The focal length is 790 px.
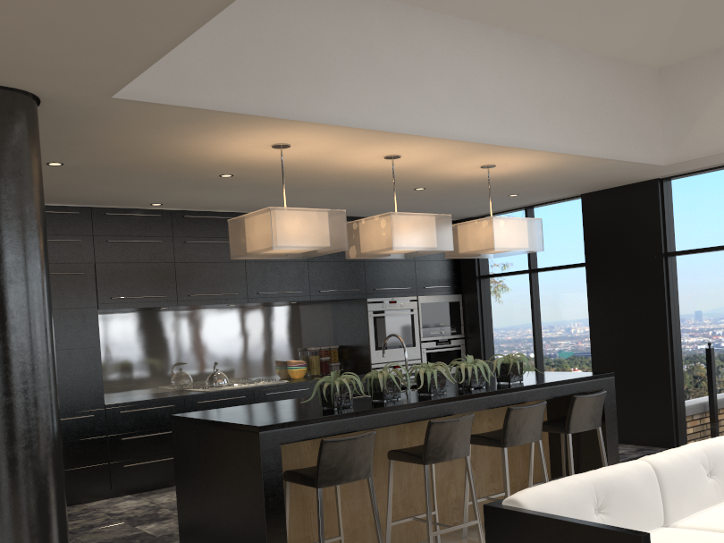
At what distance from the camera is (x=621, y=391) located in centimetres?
759

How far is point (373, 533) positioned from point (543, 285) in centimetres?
412

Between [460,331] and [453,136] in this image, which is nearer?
[453,136]

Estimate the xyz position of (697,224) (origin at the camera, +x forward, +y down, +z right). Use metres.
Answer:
(7.07, -0.42, 3.03)

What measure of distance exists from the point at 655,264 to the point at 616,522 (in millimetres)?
4242

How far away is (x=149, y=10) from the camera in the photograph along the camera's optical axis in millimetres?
2915

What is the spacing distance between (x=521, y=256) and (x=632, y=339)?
1731 mm

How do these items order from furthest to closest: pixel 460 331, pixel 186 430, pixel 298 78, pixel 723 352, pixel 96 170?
pixel 460 331 > pixel 723 352 > pixel 96 170 > pixel 186 430 > pixel 298 78

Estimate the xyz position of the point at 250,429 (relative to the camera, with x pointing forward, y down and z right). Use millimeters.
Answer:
(4244, 857, -603)

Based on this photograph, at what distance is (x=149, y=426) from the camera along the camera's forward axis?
700 centimetres

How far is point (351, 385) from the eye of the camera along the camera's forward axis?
4832mm

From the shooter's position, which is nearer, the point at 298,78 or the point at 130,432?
the point at 298,78

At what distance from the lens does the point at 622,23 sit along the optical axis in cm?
590

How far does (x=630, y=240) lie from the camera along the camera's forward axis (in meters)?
7.52

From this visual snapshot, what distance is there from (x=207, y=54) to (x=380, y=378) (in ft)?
7.02

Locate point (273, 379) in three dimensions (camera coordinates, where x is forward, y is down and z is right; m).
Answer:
(8.02, 1.10, -0.90)

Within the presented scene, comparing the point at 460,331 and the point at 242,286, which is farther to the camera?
the point at 460,331

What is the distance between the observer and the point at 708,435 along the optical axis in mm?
6958

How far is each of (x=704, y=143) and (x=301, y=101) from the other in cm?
360

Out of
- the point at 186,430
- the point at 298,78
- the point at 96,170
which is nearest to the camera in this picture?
the point at 298,78

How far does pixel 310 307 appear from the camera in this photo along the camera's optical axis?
29.3 ft

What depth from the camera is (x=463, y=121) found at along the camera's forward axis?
17.4ft

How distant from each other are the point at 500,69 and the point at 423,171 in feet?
3.43
